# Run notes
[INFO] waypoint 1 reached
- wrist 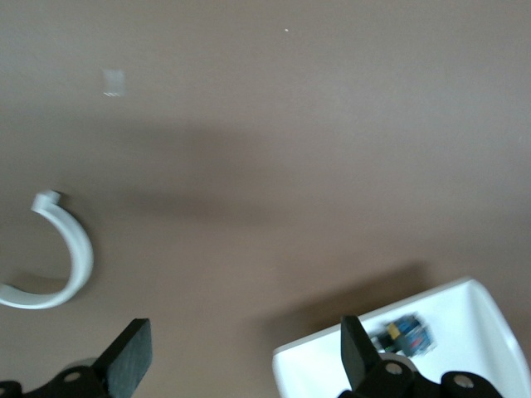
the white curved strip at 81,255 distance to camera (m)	0.430
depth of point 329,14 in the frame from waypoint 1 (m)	0.365
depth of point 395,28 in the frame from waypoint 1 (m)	0.368
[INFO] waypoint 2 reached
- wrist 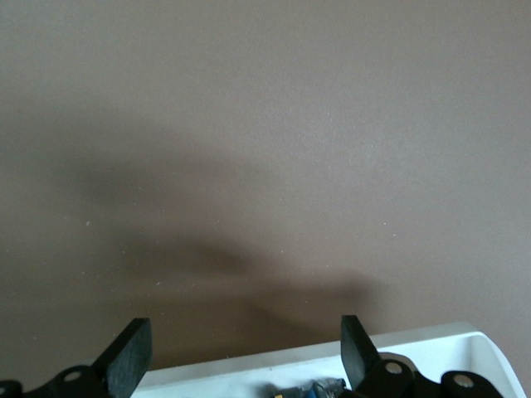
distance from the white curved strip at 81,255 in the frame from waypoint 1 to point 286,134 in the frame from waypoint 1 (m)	0.316
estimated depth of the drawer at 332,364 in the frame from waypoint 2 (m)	0.169
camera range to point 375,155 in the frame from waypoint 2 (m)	0.224
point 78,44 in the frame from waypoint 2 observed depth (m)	0.197
